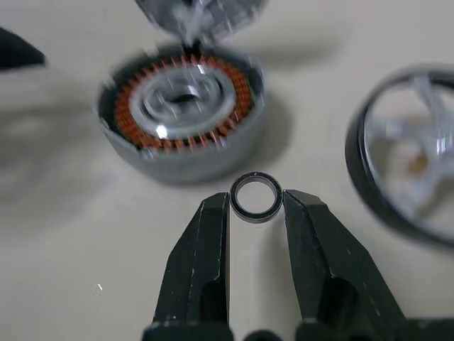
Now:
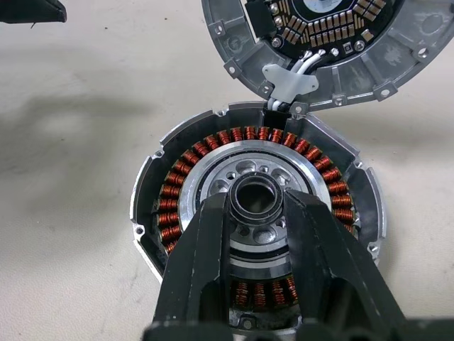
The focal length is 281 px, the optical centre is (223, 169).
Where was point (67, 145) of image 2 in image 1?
[18, 98]
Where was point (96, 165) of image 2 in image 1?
[46, 104]
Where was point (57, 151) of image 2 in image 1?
[10, 103]
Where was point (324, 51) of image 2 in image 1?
out of view
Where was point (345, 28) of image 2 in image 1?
out of view
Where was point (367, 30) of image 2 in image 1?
out of view
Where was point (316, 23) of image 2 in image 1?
out of view
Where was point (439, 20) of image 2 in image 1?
out of view
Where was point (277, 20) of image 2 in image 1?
out of view
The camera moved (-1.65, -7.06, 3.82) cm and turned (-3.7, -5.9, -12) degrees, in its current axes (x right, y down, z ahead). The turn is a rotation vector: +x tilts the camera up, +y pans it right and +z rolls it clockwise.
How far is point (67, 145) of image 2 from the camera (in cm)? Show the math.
In image 1: (18, 98)
Lens distortion: small
With the camera's turn undone = (18, 98) rotated by (3.7, 5.9, 12) degrees = (75, 47)
Parallax in y = 47 - 145 = -98 px
Pixels from centre = 47 - 169 = -122 px
Depth = (focal length × move down - pixels from centre × move ahead) / parallax = (281 × (-7.06) - (-122) × 3.82) / (-98) = (-1983.86 - (-466.04)) / (-98) = -1517.82 / (-98) = 15.5 cm
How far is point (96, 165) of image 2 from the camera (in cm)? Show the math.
In image 1: (46, 104)
Lens distortion: small
With the camera's turn undone = (46, 104) rotated by (3.7, 5.9, 12) degrees = (99, 57)
Parallax in y = 57 - 165 = -108 px
Pixels from centre = 57 - 169 = -112 px
Depth = (focal length × move down - pixels from centre × move ahead) / parallax = (281 × (-7.06) - (-112) × 3.82) / (-108) = (-1983.86 - (-427.84)) / (-108) = -1556.02 / (-108) = 14.4 cm
